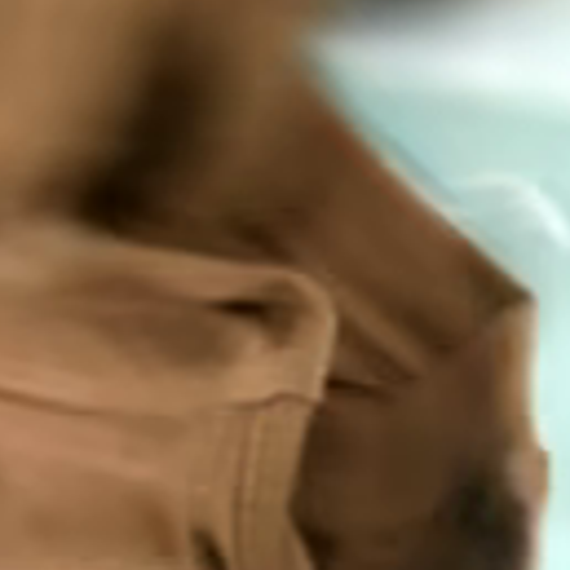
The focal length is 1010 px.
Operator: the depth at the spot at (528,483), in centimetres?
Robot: Depth: 22.0 centimetres.
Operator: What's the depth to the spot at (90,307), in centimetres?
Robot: Depth: 20.6 centimetres.
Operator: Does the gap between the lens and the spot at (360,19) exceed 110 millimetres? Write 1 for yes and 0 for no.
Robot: 1
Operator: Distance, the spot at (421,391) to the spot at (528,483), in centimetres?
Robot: I'd say 3.5 centimetres.
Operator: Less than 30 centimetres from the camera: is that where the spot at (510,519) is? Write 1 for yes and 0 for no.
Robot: 1
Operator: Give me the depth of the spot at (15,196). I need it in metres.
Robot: 0.201 metres.
